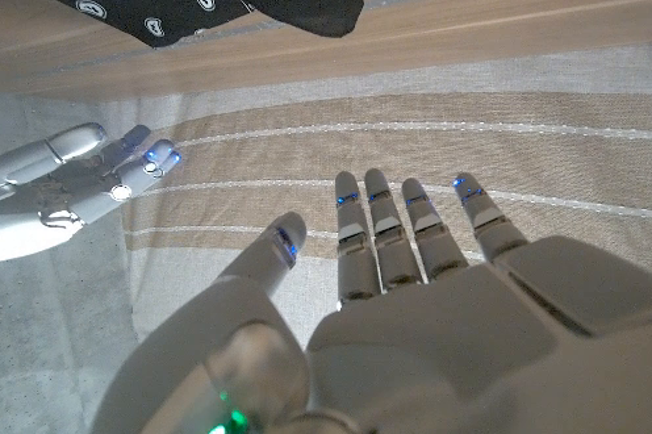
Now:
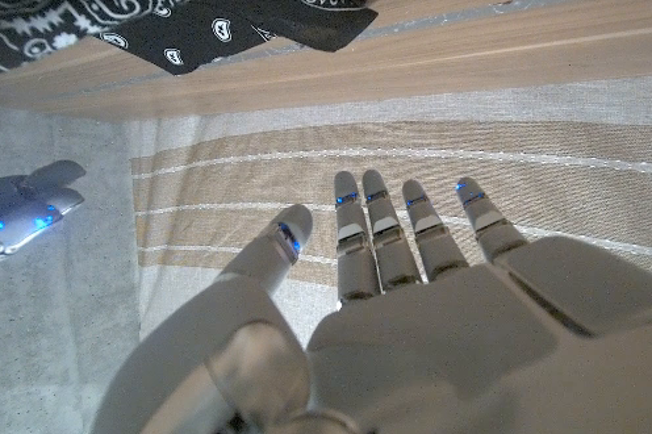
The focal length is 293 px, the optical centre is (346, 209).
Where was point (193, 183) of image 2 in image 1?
[179, 163]
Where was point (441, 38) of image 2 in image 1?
[426, 11]
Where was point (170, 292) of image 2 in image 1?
[161, 274]
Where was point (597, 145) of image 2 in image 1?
[567, 113]
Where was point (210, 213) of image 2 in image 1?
[199, 193]
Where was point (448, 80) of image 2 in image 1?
[432, 53]
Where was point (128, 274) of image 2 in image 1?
[116, 258]
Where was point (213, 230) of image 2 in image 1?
[203, 210]
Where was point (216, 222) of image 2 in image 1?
[205, 202]
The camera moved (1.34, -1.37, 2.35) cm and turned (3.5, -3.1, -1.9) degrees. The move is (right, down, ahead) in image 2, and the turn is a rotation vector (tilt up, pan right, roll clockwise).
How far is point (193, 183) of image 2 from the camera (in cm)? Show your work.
Match in image 1: (179, 163)
Lens distortion: small
With the camera's turn undone = (179, 163) rotated by (-3.5, 3.1, 1.9) degrees = (202, 177)
Disparity in x = 202 - 193 = 9 px, too small to triangulate
Depth ≈ 81.6 cm
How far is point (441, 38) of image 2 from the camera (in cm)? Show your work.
Match in image 1: (426, 11)
Lens distortion: small, but non-square pixels can throw off triangulation
Depth ≈ 29.7 cm
